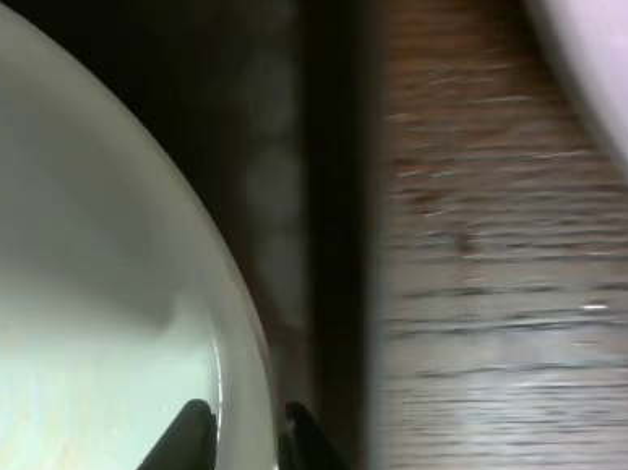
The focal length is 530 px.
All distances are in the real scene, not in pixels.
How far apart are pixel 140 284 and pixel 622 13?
109mm

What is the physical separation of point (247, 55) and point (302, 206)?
0.032 metres

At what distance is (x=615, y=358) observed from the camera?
12.6cm

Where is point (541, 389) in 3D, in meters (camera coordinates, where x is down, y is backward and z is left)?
(0.035, -0.127, -0.051)

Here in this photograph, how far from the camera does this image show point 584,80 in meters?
0.107

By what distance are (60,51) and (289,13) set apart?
45mm

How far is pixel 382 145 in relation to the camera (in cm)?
10.8

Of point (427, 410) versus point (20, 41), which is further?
point (427, 410)

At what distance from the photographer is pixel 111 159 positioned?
0.109 m

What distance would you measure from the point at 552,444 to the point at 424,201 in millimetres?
68

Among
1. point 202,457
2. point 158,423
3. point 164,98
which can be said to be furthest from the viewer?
point 158,423

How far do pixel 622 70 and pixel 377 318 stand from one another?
0.219ft

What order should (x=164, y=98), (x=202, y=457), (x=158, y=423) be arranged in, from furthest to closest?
(x=158, y=423) → (x=164, y=98) → (x=202, y=457)

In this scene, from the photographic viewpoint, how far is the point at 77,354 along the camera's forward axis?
11.9 centimetres

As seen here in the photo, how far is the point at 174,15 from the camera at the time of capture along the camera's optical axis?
9.7 centimetres

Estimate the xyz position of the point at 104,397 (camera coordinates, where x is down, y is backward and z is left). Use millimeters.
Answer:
(39, -121, 50)

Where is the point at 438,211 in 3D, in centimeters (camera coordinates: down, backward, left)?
(-0.5, -11.3, -2.5)

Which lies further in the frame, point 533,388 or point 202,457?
point 533,388

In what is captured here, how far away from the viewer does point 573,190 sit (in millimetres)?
114

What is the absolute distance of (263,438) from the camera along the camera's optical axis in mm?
120

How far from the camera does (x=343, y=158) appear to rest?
0.108m

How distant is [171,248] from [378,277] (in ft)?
0.152

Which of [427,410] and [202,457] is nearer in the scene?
[202,457]
